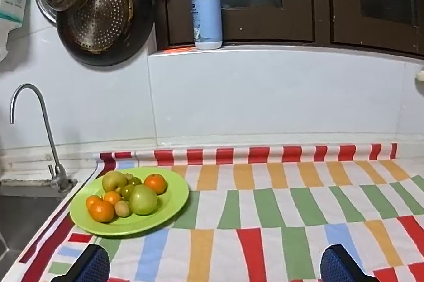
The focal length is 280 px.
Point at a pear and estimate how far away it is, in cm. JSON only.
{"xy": [115, 181], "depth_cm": 49.0}
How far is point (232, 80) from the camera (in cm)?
56.3
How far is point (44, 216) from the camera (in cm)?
49.4
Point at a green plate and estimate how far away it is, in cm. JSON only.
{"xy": [175, 204], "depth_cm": 46.2}
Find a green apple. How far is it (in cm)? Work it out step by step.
Position in the image: (143, 200)
Edge pixels: (130, 196), (159, 204)
Span in pixels = sqrt((159 - 130)**2 + (204 - 196)**2) = 30 px
Actual span ~ 4.9 cm
Distance from the camera = focal length * actual span / span in pixels = 280 * 4.9 / 30 = 45.7 cm
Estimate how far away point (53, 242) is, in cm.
39.1
